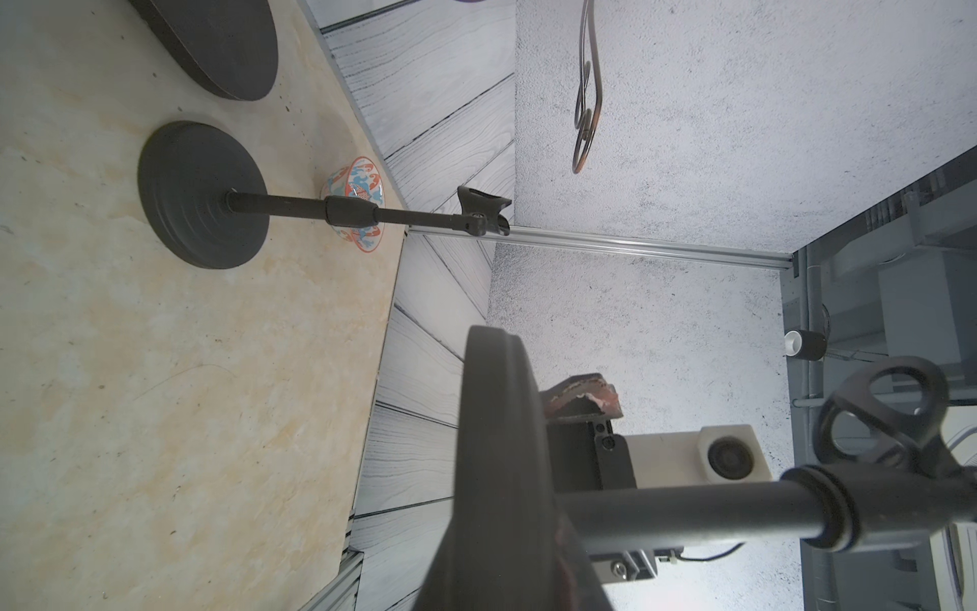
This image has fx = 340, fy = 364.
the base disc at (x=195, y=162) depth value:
0.279 m.
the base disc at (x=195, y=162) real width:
0.102 m.
